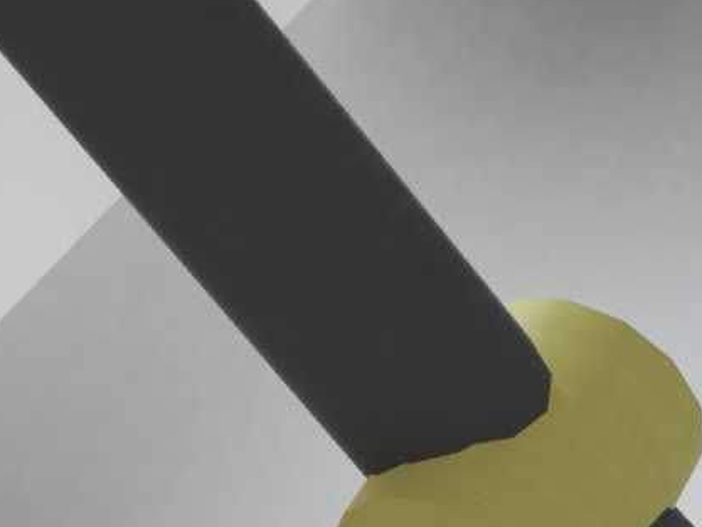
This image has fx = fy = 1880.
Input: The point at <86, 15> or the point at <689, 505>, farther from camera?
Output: The point at <689, 505>
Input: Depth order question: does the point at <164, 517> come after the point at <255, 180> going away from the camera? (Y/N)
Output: Y
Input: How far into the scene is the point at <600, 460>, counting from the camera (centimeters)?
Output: About 56.3cm
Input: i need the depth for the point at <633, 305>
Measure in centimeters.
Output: About 129.4cm
